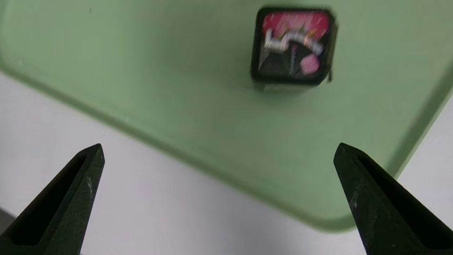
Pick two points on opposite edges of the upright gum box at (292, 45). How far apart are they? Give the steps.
Physical size ≈ 4.3 cm
Edges: (253, 45), (334, 47)
Apparent size = √((334 - 253)² + (47 - 45)²) = 81 px
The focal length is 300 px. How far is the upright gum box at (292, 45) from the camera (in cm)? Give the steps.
Depth = focal length · physical size / apparent size = 300 · 4.3 / 81 = 15.9 cm
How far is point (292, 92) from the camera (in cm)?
24.2
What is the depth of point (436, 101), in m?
0.220
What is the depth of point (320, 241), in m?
0.257
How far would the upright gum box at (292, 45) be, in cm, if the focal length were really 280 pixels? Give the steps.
Depth = focal length · physical size / apparent size = 280 · 4.3 / 81 = 14.9 cm
